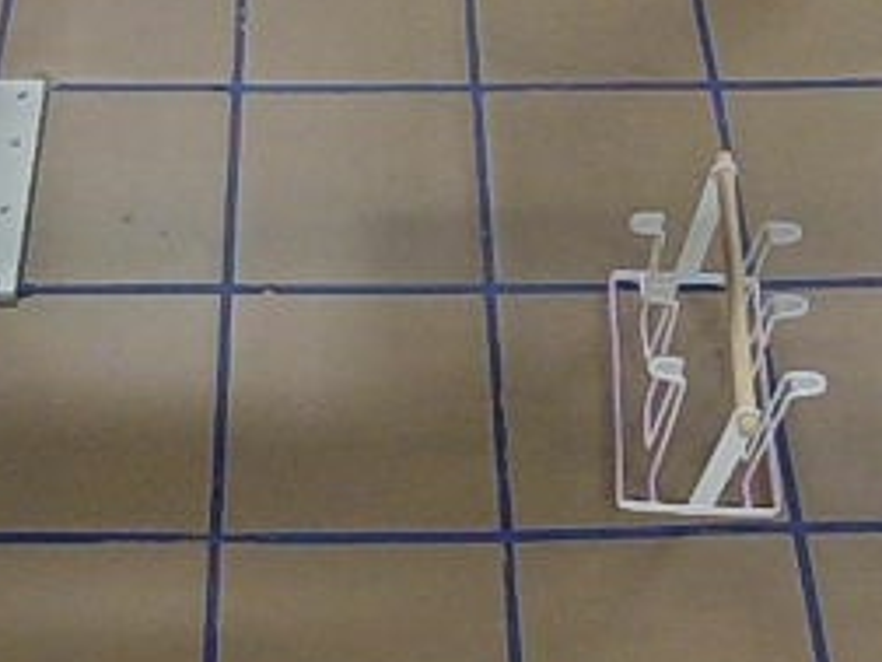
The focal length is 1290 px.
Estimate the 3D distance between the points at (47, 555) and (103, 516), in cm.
5.4
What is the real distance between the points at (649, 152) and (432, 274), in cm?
25.7
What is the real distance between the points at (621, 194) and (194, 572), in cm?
53.7
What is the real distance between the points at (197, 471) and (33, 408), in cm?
16.0
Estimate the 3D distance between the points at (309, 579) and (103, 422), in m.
0.230
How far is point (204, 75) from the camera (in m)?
1.303
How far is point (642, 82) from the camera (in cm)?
129.8
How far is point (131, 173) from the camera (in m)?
1.250
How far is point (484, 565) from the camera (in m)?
1.049
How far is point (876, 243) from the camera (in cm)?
119.8
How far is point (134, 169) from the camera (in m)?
1.252
